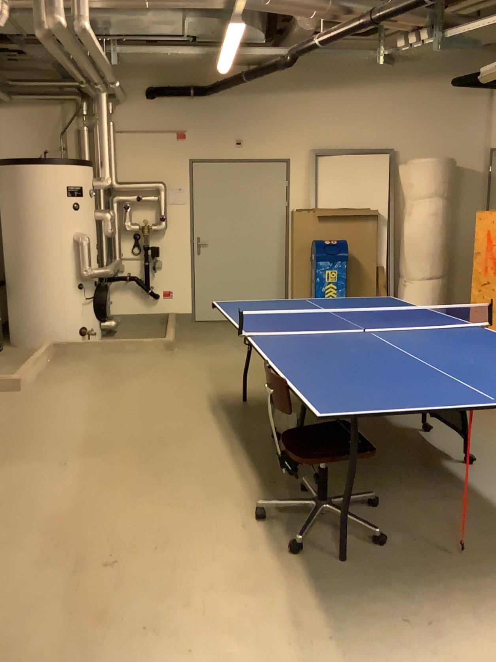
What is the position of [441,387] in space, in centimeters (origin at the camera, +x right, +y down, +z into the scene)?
(82, 24, 272)

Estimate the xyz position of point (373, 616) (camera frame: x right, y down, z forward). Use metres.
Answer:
(0.47, 1.07, 2.42)

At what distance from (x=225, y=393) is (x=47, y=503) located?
6.46 ft

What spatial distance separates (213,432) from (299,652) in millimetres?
2066

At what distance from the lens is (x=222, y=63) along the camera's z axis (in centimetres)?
488

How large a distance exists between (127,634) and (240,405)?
2489 mm

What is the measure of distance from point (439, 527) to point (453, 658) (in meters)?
0.88

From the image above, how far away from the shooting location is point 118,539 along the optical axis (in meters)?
2.92

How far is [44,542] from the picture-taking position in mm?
2879

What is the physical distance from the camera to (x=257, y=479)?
11.6 ft

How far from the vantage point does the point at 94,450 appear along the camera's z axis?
391cm

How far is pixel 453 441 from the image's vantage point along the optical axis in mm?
3971

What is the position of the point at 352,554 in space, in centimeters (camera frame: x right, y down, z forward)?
(46, 98, 283)

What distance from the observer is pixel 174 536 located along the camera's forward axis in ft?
9.72

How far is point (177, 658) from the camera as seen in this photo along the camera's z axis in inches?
86.4

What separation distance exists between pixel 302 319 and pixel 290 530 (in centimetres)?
126

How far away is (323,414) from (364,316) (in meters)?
1.49

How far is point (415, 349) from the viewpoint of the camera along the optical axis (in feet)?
11.0
